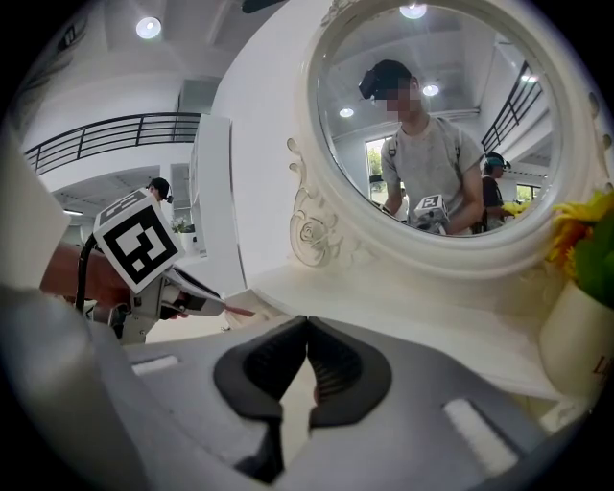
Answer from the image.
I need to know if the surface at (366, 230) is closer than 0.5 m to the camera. Yes
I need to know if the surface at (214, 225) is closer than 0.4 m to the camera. No
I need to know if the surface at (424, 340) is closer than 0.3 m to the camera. Yes
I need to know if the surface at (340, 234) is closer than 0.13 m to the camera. No
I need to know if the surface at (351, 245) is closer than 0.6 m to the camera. Yes
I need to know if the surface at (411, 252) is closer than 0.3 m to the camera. Yes
